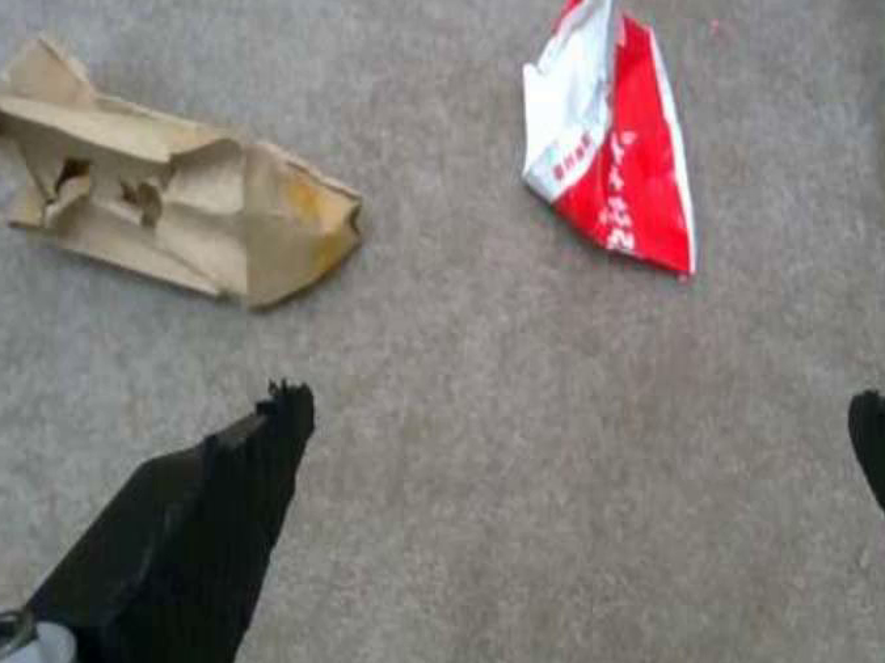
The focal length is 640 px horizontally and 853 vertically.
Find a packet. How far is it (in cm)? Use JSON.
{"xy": [611, 143], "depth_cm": 36.2}
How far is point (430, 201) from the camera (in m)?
0.384
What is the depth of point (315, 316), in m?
0.347
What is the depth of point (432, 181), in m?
0.391
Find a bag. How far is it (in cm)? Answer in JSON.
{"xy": [161, 191], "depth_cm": 31.2}
